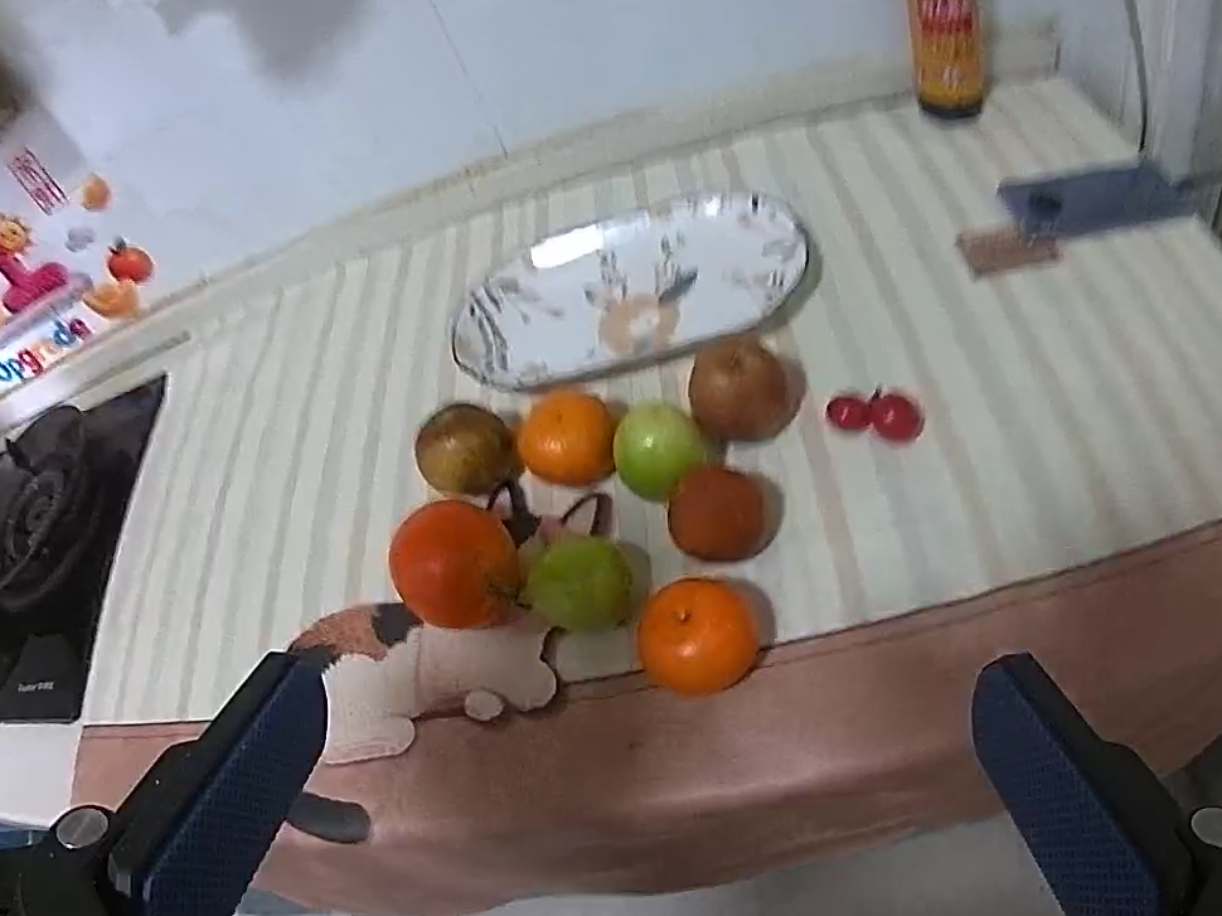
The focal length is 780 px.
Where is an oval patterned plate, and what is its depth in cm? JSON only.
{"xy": [615, 294], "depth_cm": 59.6}
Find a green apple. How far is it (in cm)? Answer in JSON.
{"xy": [656, 441], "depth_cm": 44.6}
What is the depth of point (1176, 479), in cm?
39.2
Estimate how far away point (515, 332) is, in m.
0.603
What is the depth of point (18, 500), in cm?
68.0
